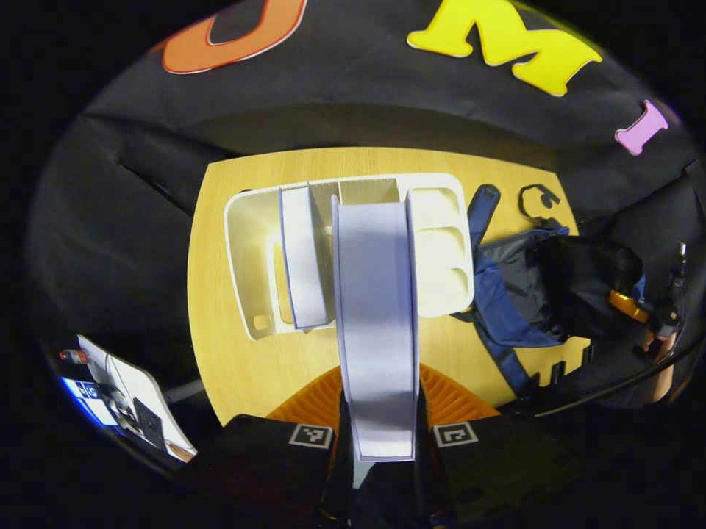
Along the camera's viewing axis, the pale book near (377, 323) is 10.5 centimetres out.
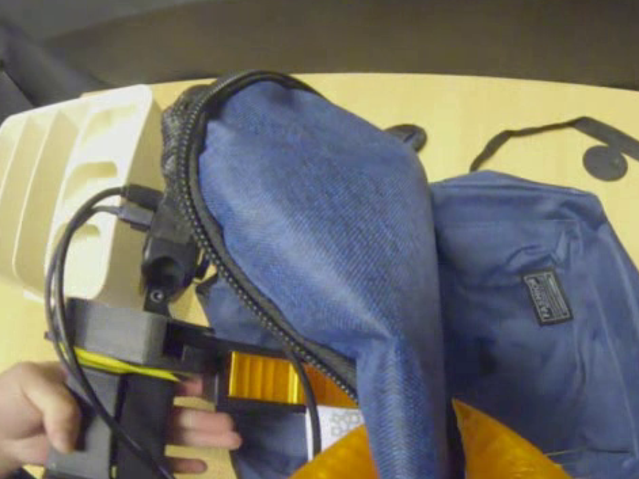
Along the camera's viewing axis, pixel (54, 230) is 41.6 centimetres out.
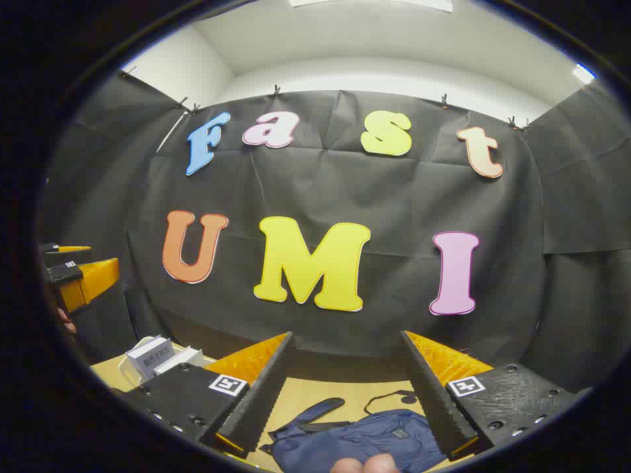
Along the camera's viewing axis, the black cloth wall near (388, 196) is 56.9 centimetres out.
